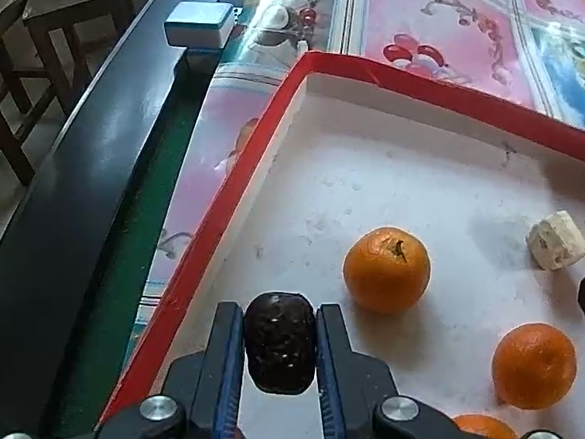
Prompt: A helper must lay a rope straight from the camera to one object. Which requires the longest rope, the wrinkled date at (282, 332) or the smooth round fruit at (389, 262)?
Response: The smooth round fruit

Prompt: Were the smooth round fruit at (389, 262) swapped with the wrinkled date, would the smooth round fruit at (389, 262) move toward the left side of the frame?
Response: Yes

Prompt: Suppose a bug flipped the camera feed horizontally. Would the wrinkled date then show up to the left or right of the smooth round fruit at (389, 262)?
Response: Right

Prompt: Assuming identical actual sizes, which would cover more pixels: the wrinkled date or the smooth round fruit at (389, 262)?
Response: The wrinkled date

